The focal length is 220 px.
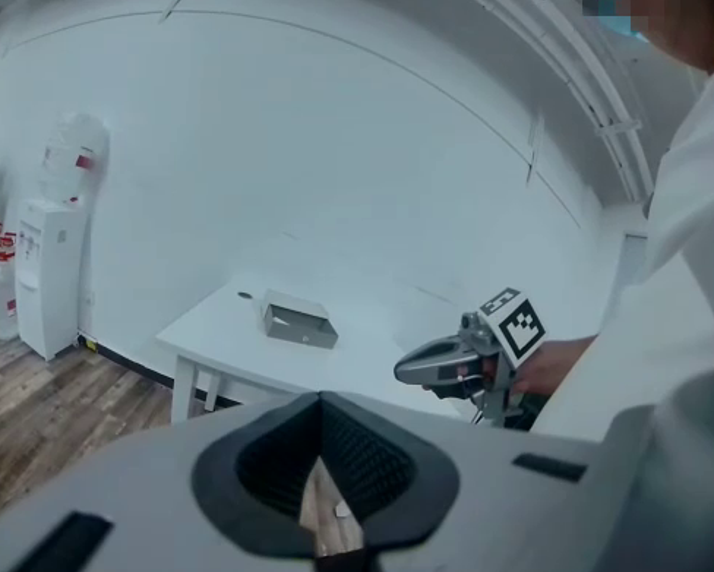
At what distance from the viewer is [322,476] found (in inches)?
36.44

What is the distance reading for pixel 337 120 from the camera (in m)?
0.895

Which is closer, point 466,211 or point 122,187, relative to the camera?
point 122,187

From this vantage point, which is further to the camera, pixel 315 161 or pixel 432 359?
pixel 315 161

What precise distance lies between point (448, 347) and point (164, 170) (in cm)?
125.0

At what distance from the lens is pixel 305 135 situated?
87.1cm

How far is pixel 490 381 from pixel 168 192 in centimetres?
125.7

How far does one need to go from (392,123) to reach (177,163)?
41.49 inches

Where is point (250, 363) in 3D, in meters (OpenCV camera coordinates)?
(-0.246, 0.187, 0.465)

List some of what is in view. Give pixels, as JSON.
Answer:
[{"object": "water dispenser", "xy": [44, 266]}, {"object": "box", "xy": [297, 322]}]

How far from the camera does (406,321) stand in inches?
47.48

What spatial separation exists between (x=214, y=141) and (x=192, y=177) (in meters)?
0.198

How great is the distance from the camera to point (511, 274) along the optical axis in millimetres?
1373

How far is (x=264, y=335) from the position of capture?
0.614 meters

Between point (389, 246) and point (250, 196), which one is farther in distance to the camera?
point (389, 246)

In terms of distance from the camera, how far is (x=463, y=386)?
0.277m

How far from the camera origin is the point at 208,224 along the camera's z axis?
2.725 feet

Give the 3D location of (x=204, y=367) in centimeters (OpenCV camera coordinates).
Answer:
(-35.1, 19.6, 42.1)
